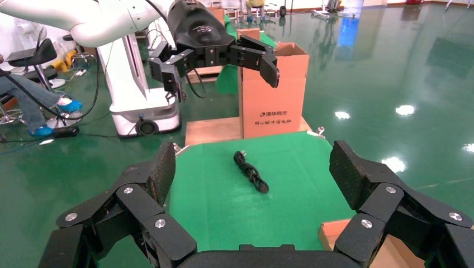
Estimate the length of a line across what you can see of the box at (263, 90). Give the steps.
Physical size: about 42.4 cm
Edge pixels: (241, 91), (304, 89)
Size in pixels = sqrt((304 - 241)^2 + (91 - 89)^2) = 63 px
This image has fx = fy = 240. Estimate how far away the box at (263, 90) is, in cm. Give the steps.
Depth = focal length * physical size / size in pixels = 240 * 42.4 / 63 = 161.5 cm
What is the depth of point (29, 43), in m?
3.350
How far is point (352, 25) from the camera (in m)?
5.398
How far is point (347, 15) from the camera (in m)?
5.907
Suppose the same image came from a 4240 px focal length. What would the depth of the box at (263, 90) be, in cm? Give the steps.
Depth = focal length * physical size / size in pixels = 4240 * 42.4 / 63 = 2853.6 cm
